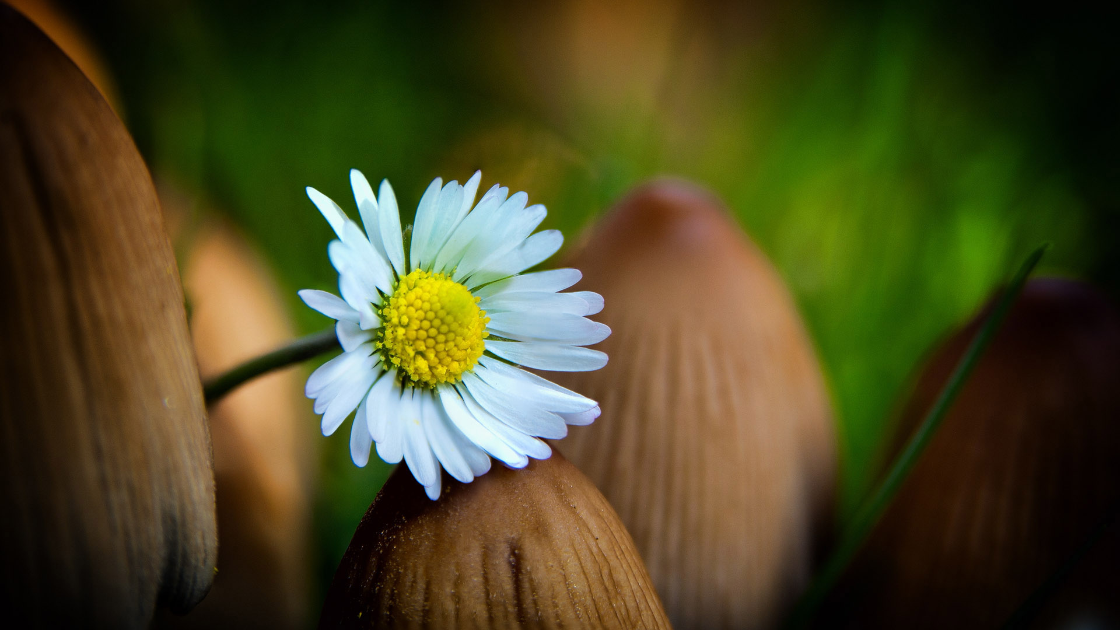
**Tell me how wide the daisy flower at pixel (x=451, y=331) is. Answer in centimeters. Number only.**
1.9

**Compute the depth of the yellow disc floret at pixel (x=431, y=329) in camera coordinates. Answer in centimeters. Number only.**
5.0

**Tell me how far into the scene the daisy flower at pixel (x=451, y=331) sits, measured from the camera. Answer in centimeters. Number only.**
5.0

